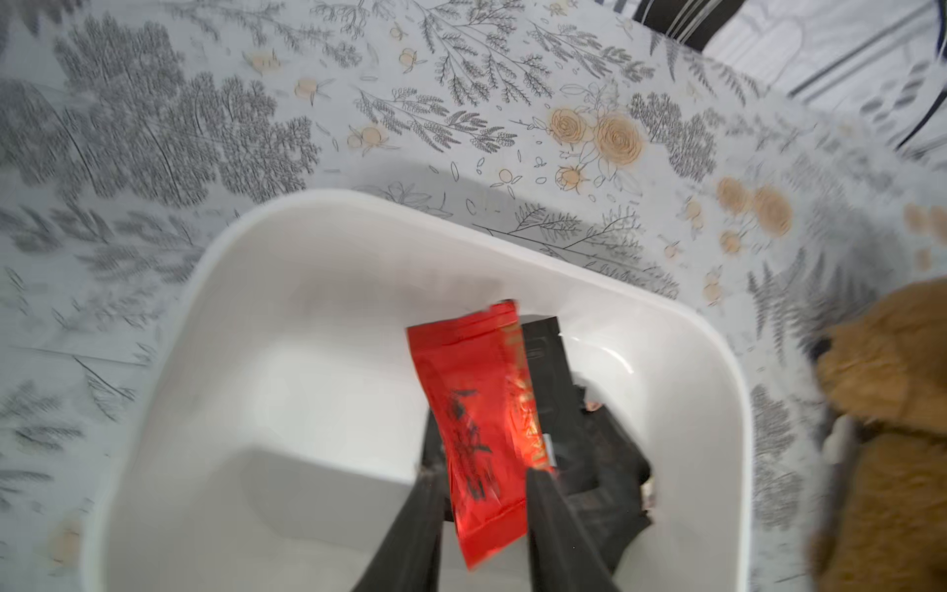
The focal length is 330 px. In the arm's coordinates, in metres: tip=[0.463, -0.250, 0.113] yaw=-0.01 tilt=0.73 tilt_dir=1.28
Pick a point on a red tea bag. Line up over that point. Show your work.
Red tea bag: at (476, 410)
Spot straight below the gripper: (447, 447)
Gap right in the image ≈ 0.014 m
Gap up in the image ≈ 0.015 m
Image right, in the arm's axes = (cos(yaw), sin(yaw)) = (cos(-0.01), sin(-0.01)) = (1.000, -0.010)
Image up, in the arm's axes = (-sin(yaw), cos(yaw)) = (0.010, 1.000)
Move = gap right × image right + gap up × image up = 0.014 × (1.000, -0.010) + 0.015 × (0.010, 1.000) = (0.014, 0.015) m
Goal = tip + move = (0.463, -0.250) + (0.014, 0.015) = (0.477, -0.235) m
Length of the move = √(0.014² + 0.015²) = 0.021 m
Lined up before the move (within 0.02 m)? 0.021 ≥ 0.02, so no
